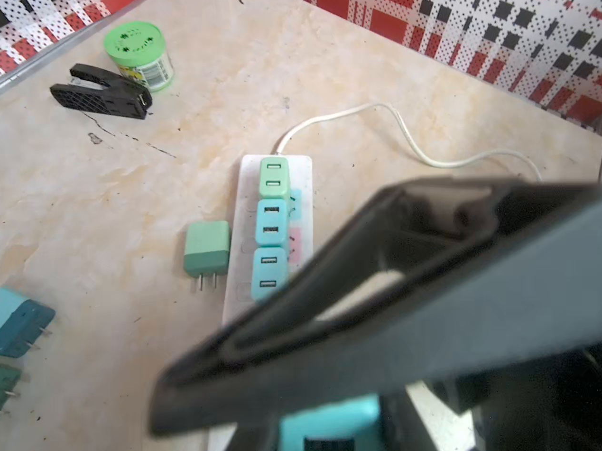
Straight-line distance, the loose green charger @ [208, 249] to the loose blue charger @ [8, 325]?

16.4 centimeters

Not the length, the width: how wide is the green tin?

6.3 centimeters

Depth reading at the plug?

7.5 centimeters

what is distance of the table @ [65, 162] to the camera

36.6 centimeters

